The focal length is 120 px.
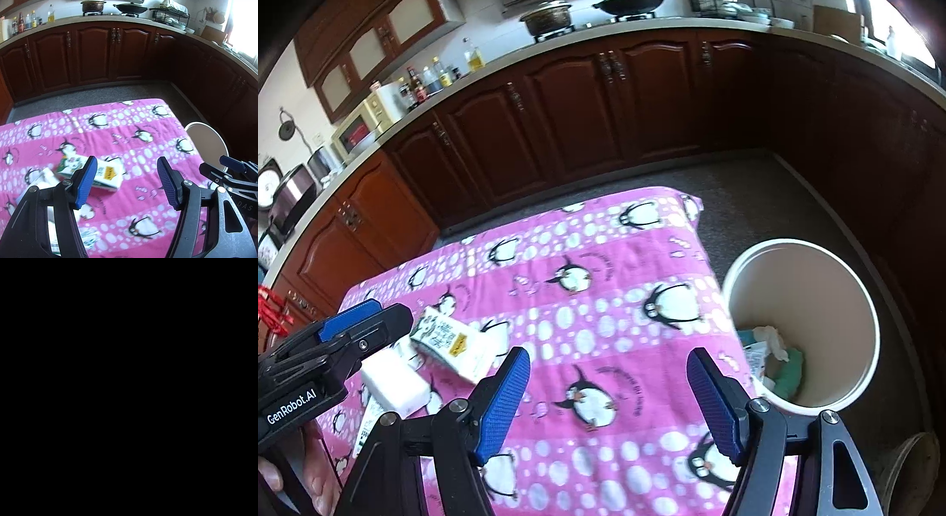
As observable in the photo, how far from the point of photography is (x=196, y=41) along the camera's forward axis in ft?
2.946

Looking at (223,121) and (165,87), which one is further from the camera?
(165,87)

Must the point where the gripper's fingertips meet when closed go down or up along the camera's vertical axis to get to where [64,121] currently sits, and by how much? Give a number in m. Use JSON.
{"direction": "up", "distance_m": 0.056}

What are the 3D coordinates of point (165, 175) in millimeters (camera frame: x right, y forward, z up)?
(30, 94, -39)

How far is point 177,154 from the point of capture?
28.9 centimetres

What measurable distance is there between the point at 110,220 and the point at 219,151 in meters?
0.561

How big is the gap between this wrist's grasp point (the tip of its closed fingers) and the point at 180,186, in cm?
6.9

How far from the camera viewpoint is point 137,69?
4.183 ft

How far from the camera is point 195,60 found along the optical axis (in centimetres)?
102.5

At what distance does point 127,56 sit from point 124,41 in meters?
0.175

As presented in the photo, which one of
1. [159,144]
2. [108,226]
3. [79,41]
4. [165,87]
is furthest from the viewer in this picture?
[165,87]

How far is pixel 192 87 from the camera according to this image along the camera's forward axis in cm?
122.2

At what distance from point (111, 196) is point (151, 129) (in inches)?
7.98

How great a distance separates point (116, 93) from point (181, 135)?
3.574 ft

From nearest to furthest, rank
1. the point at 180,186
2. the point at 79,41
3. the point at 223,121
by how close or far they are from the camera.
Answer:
the point at 180,186
the point at 79,41
the point at 223,121

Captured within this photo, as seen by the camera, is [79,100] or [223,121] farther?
[79,100]

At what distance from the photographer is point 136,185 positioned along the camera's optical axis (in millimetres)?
234

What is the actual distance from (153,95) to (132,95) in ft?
0.836

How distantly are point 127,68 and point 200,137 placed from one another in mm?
1038

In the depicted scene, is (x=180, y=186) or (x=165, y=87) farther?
(x=165, y=87)

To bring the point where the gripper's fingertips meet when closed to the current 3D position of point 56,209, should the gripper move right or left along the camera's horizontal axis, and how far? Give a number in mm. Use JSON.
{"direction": "left", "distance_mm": 38}

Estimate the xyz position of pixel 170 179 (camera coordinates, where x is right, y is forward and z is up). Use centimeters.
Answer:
(3.1, 8.2, -3.8)

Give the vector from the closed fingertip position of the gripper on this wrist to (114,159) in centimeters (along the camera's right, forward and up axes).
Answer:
(-3.0, 13.5, -3.1)

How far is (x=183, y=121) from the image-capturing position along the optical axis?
1.153 metres

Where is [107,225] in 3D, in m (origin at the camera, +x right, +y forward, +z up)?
(-0.040, 0.174, -0.179)

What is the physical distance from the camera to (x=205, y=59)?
906 mm

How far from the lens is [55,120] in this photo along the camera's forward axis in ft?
1.007
